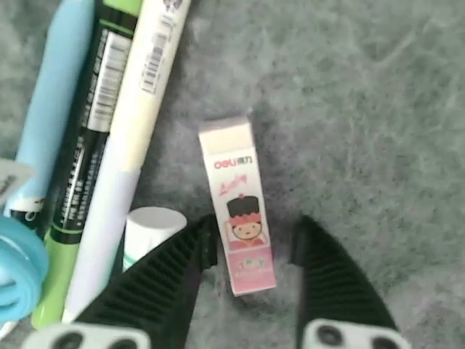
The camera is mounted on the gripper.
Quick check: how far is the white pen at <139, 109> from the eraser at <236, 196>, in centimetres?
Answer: Approx. 4.0 cm.
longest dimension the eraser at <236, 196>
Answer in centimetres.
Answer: Approx. 6.2 cm.
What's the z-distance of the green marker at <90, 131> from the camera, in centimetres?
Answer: Approx. 10.0 cm.
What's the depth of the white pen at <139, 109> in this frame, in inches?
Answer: Approx. 3.8 in.
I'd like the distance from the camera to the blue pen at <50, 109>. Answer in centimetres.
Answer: Approx. 9.9 cm.
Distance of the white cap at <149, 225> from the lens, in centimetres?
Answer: Approx. 10.7 cm.
